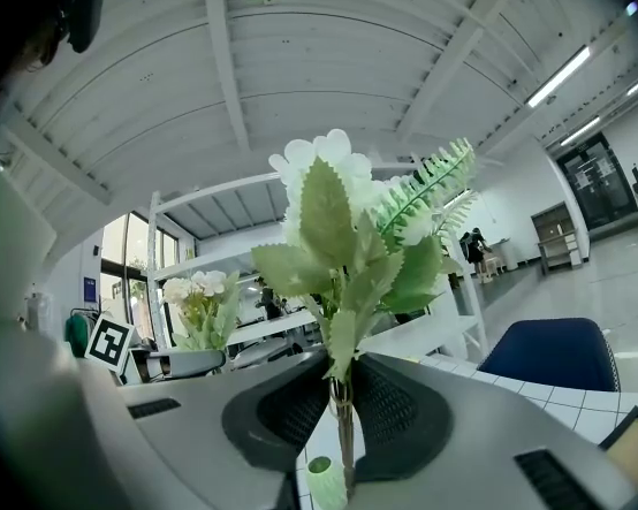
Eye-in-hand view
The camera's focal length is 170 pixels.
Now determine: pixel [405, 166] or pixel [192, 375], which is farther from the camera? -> Pixel [405, 166]
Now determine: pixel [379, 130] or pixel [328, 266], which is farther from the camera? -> Pixel [379, 130]
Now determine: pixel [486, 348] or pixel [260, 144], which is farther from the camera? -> Pixel [260, 144]
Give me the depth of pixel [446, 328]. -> Approximately 0.967 m
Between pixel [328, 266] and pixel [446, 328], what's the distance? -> Approximately 1.342 m
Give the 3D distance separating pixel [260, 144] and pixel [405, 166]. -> Approximately 1.520 m
